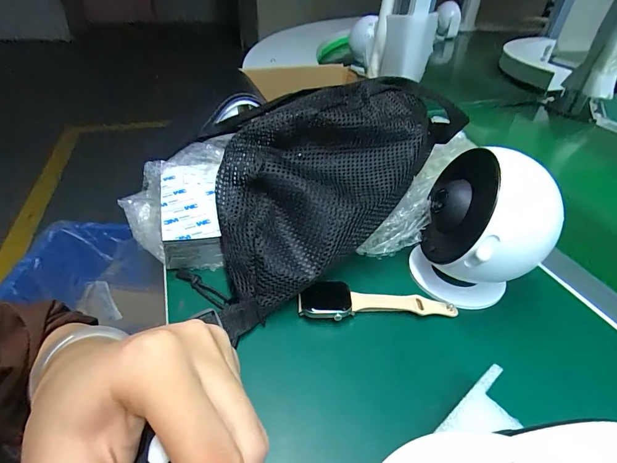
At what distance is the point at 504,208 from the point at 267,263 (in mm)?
171

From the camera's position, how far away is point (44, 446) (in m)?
0.10

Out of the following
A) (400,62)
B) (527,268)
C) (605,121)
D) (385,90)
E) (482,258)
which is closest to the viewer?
(482,258)

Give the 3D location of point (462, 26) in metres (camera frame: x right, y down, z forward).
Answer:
(0.762, -1.016, 1.709)

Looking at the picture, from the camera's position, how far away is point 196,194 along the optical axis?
346 millimetres

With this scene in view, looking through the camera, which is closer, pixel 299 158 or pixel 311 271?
pixel 311 271

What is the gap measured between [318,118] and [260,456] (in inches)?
9.41

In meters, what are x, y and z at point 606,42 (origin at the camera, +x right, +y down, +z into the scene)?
(0.548, -0.348, 0.634)

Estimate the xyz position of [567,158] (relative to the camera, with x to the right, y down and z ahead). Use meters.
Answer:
(0.586, -0.164, 0.779)

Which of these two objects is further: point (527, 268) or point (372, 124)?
point (372, 124)

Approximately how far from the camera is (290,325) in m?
0.28

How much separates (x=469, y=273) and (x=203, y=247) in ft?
0.72

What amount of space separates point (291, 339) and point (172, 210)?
162 mm

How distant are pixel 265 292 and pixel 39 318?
168 mm

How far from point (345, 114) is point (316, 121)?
0.084 feet

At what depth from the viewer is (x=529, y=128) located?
0.88 m

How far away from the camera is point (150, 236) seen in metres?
0.33

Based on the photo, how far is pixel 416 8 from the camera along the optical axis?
0.47 meters

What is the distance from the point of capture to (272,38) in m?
1.17

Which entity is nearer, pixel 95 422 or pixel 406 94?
pixel 95 422

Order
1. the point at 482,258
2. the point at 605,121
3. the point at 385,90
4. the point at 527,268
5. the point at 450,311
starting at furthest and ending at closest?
1. the point at 605,121
2. the point at 385,90
3. the point at 450,311
4. the point at 527,268
5. the point at 482,258

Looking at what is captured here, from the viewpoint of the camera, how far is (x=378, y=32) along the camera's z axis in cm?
55.4

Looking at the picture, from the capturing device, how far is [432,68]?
1.36 m
